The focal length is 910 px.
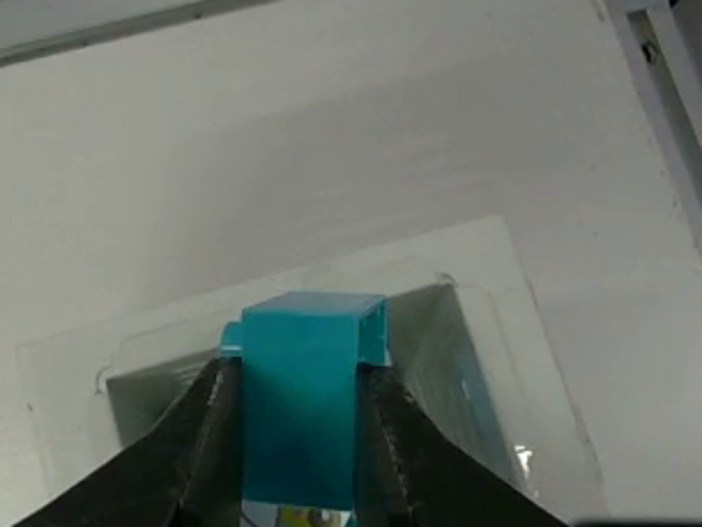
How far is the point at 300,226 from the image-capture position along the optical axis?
32.3cm

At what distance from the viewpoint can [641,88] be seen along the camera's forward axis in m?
0.369

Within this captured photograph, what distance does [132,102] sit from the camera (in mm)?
327

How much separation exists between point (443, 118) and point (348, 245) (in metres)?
0.060

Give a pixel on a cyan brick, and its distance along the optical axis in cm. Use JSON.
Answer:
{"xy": [307, 337], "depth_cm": 13.4}

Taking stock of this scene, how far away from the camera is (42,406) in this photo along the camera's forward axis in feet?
0.585

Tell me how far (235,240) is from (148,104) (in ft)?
0.198

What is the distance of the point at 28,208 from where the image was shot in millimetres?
315

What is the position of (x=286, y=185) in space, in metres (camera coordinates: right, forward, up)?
(-0.023, 0.326, 0.028)

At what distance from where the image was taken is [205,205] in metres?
0.321

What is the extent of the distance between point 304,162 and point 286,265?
39 mm

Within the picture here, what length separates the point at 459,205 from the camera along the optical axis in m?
0.331

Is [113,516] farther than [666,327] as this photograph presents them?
No

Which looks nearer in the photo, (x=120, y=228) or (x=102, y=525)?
(x=102, y=525)

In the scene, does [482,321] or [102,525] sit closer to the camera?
[102,525]

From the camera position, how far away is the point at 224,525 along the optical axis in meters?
0.094

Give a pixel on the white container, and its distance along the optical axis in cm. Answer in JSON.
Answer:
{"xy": [502, 341], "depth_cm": 19.1}

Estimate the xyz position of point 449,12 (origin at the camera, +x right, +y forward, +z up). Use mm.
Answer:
(37, 347, 95)

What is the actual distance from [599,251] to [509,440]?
0.162 meters
